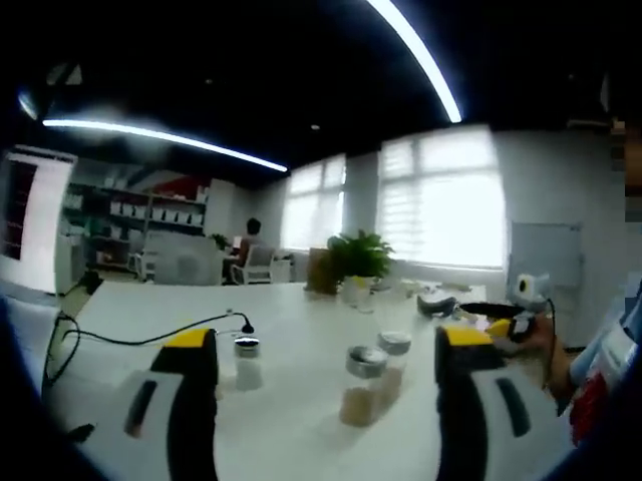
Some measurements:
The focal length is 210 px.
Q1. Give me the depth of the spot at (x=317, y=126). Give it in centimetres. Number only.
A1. 257.6

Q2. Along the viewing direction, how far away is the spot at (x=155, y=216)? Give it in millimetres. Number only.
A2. 3520

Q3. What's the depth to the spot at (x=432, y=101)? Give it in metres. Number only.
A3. 2.015

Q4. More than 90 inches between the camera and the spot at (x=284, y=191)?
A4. Yes

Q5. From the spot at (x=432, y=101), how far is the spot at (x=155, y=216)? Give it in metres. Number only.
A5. 5.542

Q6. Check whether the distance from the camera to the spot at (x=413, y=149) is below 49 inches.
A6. No

